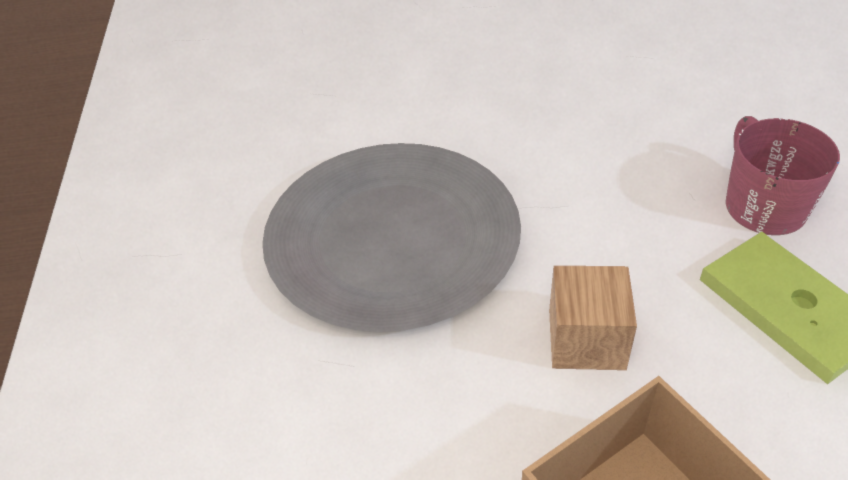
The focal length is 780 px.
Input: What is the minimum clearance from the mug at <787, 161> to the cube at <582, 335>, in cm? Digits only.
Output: 14.7
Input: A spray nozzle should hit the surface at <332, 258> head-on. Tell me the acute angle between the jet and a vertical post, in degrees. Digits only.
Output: 0
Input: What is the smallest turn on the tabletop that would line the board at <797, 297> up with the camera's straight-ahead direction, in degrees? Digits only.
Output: 30
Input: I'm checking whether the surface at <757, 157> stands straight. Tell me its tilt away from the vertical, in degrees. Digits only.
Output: 5
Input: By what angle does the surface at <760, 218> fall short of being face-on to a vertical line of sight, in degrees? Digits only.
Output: 84
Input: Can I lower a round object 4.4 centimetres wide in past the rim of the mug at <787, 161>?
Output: yep
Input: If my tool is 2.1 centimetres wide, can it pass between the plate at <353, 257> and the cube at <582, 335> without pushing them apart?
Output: yep
